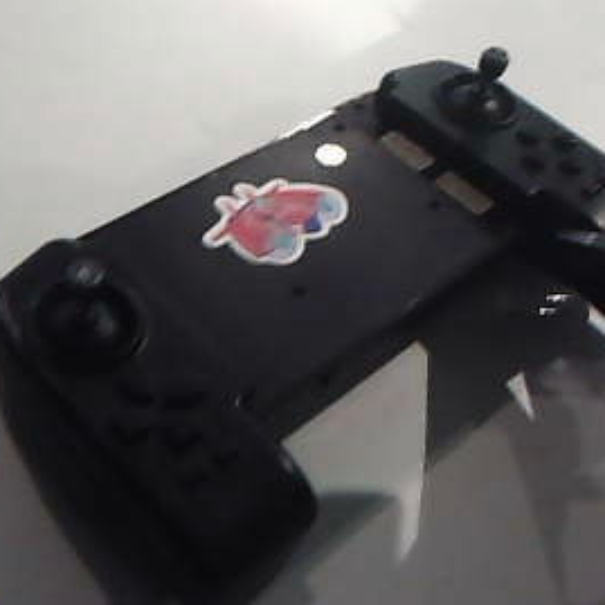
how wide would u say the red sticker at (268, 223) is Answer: approximately 1.4 in
